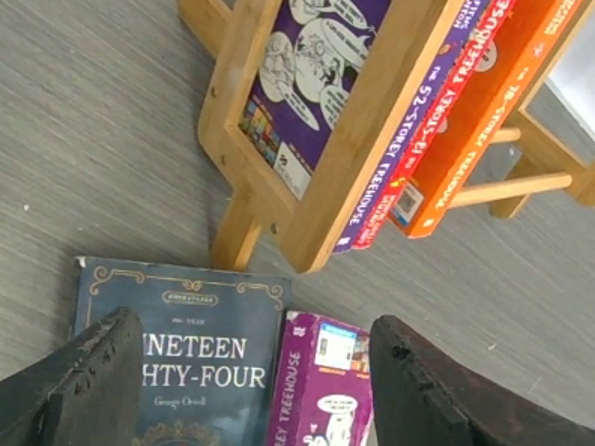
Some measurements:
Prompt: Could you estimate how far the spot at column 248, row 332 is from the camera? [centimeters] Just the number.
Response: 43.9

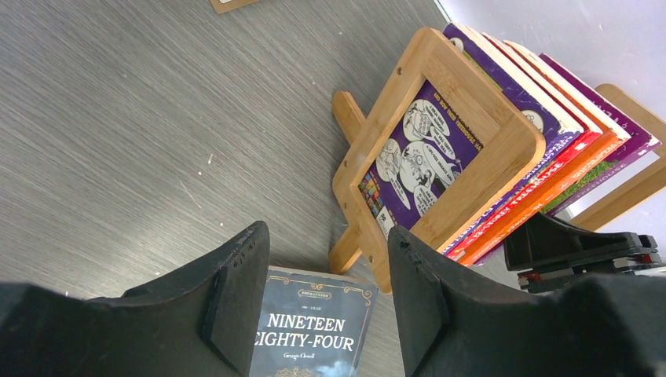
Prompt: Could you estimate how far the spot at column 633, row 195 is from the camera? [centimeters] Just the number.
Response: 43.0

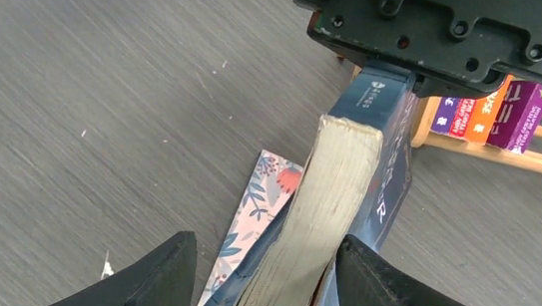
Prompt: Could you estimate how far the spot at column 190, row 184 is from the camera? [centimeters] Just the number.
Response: 38.8

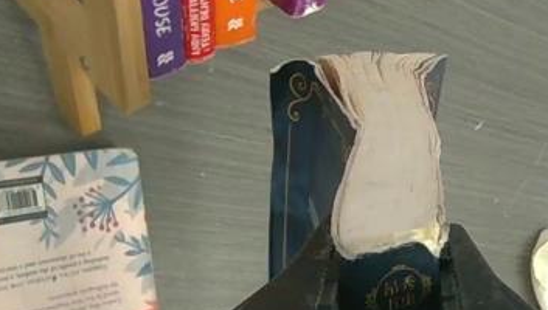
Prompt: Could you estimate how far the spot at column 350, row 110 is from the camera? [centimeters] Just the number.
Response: 13.9

